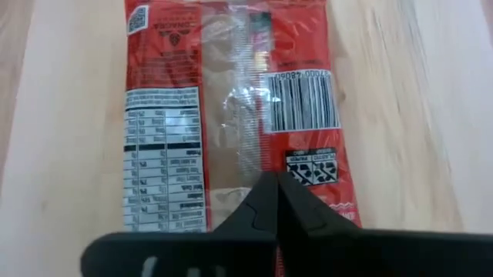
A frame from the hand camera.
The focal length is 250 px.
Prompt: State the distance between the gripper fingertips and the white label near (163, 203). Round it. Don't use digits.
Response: Four centimetres

